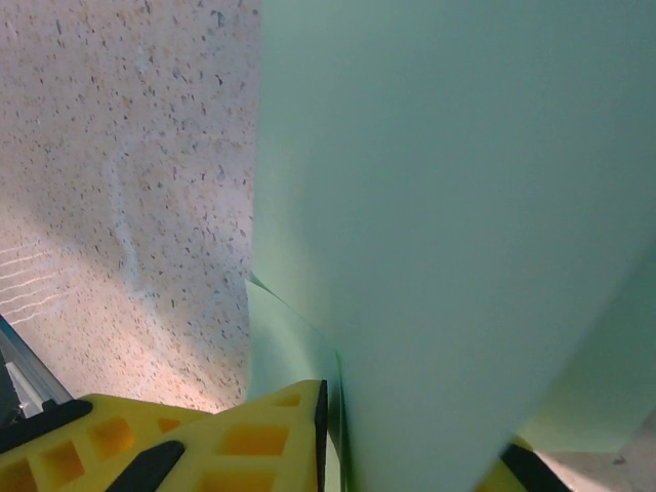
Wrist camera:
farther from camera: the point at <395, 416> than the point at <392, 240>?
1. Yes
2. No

2. No

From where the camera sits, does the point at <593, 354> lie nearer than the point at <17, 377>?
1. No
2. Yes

2. Yes

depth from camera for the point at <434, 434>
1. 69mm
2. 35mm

1. 69mm

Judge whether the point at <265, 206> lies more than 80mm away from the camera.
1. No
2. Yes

2. Yes

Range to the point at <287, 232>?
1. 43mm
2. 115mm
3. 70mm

2. 115mm

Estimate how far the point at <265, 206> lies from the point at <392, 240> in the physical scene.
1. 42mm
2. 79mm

1. 42mm

